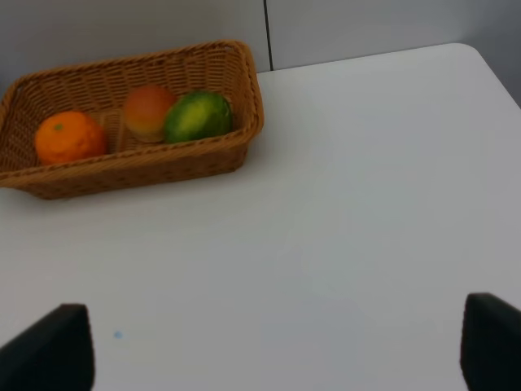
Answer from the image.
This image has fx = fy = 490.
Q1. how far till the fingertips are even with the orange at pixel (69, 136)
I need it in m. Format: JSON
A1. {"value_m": 0.393}

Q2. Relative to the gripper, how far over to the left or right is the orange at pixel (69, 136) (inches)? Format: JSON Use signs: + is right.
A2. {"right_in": -7.8}

